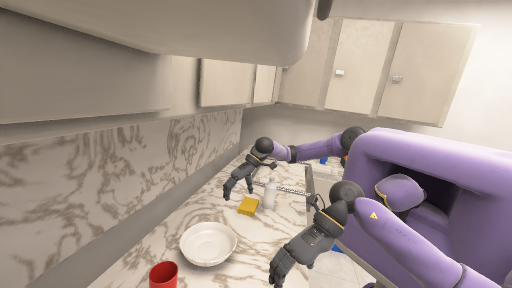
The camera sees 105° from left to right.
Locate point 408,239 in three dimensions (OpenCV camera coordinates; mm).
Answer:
(267, 167, 345)

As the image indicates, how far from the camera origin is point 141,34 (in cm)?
19.7

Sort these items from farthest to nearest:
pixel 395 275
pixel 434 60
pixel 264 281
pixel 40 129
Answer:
pixel 434 60
pixel 264 281
pixel 395 275
pixel 40 129

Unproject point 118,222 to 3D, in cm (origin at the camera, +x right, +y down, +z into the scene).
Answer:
(-61.1, 34.9, 87.5)

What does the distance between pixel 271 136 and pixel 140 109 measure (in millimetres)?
2381

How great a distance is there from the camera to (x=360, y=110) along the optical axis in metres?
1.977

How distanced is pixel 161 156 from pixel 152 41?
963 millimetres

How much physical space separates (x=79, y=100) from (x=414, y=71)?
7.779 feet

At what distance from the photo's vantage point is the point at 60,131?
0.816 feet

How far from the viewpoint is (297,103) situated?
2.099 metres

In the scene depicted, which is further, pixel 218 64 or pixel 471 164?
pixel 218 64

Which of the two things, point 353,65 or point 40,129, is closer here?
point 40,129

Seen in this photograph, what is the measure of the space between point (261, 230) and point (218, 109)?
2.040ft

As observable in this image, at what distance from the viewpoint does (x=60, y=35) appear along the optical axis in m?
0.208

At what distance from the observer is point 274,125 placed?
263.5 centimetres

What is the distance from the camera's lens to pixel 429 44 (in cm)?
174.0

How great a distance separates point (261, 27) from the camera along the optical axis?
0.129m

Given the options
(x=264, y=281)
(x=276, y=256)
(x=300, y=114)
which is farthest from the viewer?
(x=300, y=114)

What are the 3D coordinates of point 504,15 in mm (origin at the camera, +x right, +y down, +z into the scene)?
(2402, -1242, 1903)

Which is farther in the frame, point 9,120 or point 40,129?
point 40,129

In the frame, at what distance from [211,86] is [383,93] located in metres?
1.931

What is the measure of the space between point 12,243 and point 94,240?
1.138ft

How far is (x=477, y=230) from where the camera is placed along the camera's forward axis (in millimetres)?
418
